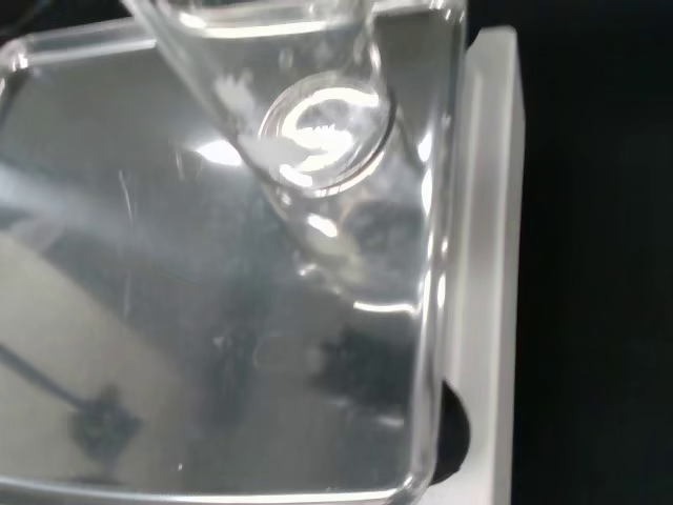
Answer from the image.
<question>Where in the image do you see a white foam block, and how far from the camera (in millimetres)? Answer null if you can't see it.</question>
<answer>null</answer>
<question>Please compute the straight-line distance between the spot at (413, 260) and the pan at (209, 337). A rough figure will do. Answer null if you can't see it.</question>
<answer>About 61 millimetres, straight-line.</answer>
